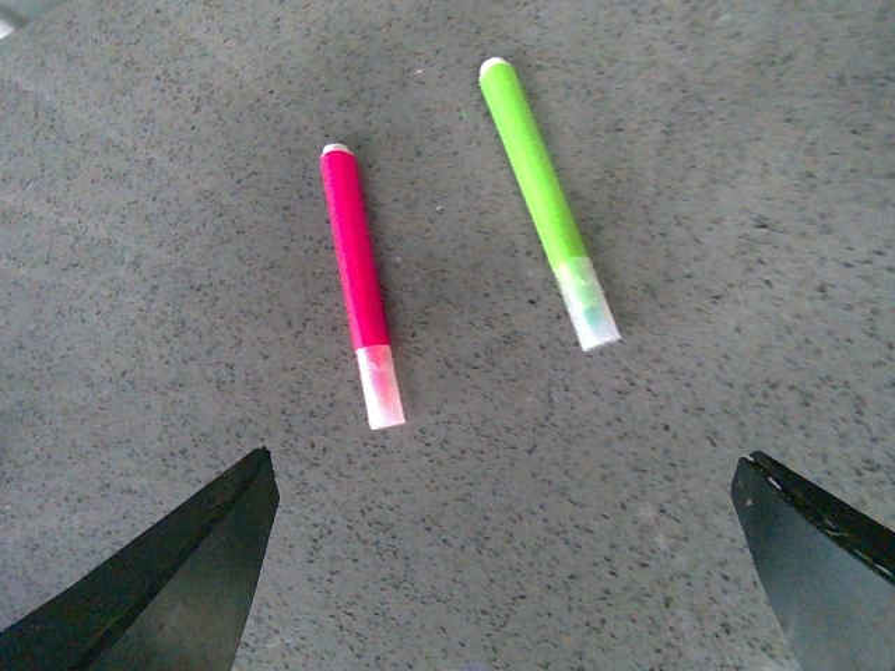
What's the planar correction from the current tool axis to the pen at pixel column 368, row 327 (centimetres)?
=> 4.2 cm left, then 4.5 cm down
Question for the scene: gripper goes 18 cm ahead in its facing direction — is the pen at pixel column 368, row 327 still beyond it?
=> No
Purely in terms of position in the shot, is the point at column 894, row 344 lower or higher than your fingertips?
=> Higher
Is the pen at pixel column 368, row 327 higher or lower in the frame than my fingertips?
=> Higher
